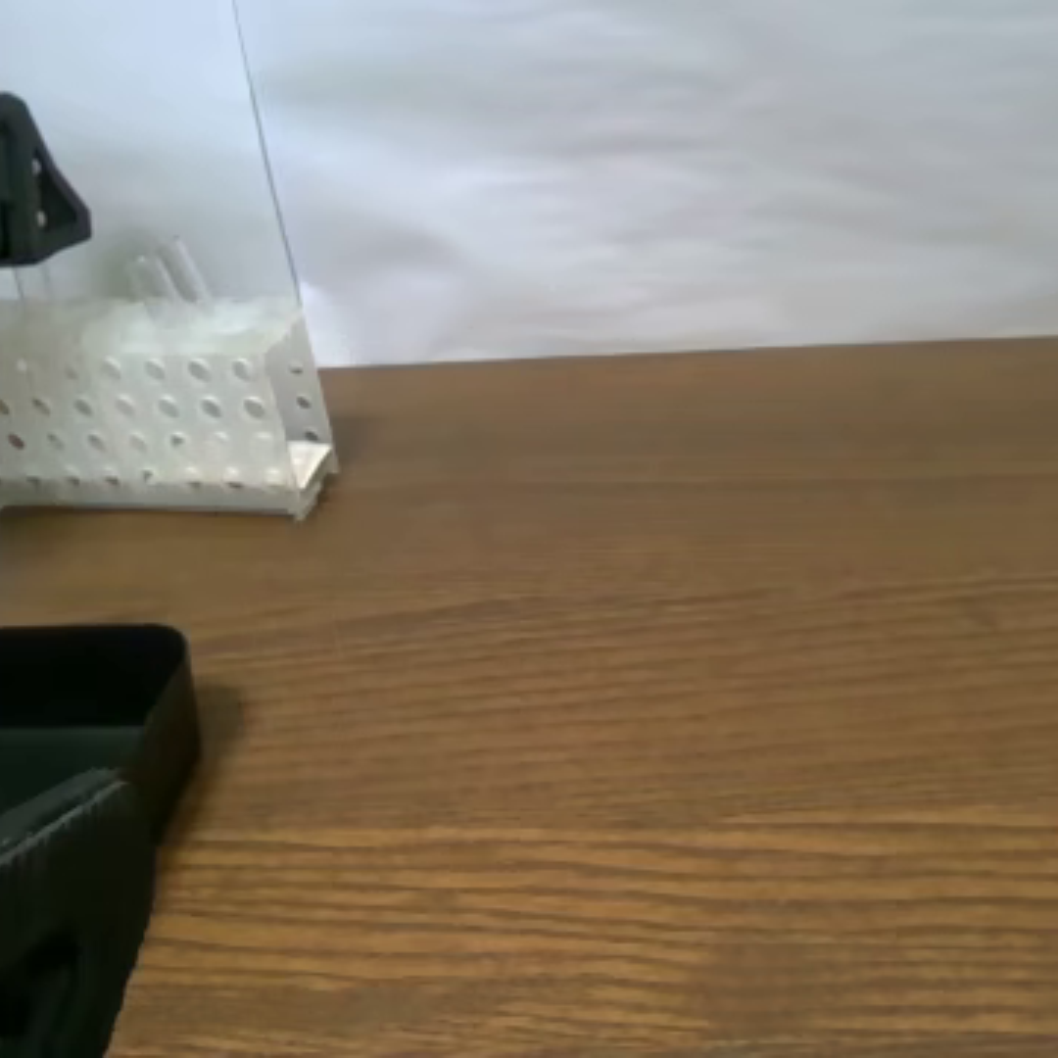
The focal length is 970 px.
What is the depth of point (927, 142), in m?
0.559
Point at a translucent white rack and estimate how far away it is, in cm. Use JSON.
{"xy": [121, 401], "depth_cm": 45.0}
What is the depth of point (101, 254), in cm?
59.7
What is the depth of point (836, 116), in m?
0.553
